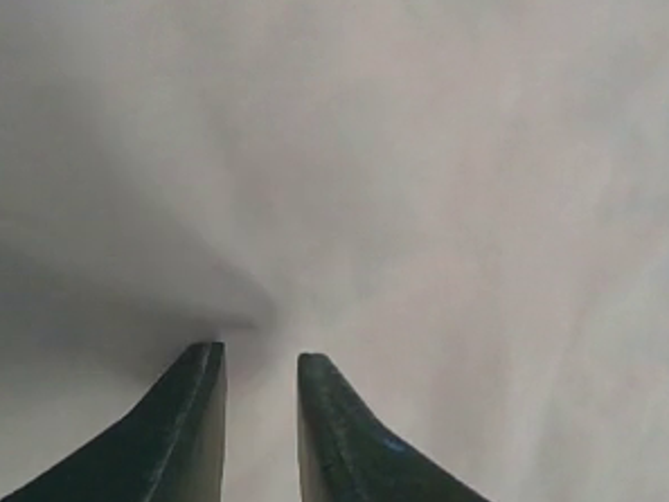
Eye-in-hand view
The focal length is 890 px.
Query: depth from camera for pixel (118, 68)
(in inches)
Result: 4.6 in
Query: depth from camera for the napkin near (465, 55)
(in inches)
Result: 5.5 in
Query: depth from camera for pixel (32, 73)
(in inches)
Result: 4.5 in
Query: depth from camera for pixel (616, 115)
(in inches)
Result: 6.3 in
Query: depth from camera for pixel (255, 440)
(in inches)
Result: 6.8 in
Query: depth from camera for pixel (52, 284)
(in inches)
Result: 5.3 in
